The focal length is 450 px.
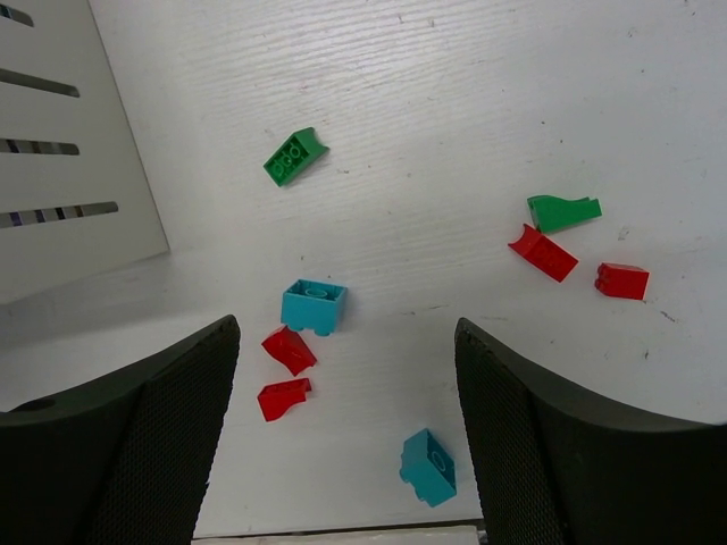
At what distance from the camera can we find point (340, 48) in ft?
0.81

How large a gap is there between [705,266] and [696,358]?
5.5 cm

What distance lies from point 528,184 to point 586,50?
73 mm

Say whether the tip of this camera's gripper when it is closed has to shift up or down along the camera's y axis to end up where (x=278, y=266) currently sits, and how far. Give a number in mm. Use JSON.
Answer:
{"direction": "up", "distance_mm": 25}

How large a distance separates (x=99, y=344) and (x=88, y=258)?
0.401ft

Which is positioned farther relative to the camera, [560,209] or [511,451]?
[560,209]

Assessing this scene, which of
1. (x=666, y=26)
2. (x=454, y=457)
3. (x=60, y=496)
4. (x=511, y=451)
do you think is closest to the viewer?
(x=60, y=496)

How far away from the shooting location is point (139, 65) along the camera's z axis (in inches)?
10.38

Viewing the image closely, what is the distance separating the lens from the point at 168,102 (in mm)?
267

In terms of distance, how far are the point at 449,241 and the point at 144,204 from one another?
0.615 ft

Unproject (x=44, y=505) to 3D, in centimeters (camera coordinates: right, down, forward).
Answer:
(-4.5, 3.2, 6.3)

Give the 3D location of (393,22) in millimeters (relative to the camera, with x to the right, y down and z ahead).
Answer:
(16, -139, 239)

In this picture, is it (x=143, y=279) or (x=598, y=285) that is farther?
(x=143, y=279)

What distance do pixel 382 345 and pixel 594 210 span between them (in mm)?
145

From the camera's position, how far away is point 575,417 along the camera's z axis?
7.1cm

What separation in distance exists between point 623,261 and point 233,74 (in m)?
0.25

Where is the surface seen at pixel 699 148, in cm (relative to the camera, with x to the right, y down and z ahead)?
(17.7, -6.9, 23.2)

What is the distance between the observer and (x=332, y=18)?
0.24m

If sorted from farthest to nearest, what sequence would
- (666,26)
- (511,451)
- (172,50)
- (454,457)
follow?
(454,457), (172,50), (666,26), (511,451)

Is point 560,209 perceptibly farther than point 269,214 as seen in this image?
No

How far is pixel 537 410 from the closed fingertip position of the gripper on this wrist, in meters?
0.08

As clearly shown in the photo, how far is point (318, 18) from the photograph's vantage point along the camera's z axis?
9.60 inches

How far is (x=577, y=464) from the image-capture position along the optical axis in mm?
64

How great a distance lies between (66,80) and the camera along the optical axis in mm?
229

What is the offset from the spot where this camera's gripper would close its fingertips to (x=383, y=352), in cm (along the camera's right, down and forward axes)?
(1.9, 3.1, 13.6)

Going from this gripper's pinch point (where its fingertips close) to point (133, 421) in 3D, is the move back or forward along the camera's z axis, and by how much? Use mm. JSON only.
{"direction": "back", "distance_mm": 67}

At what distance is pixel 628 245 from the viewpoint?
249 mm
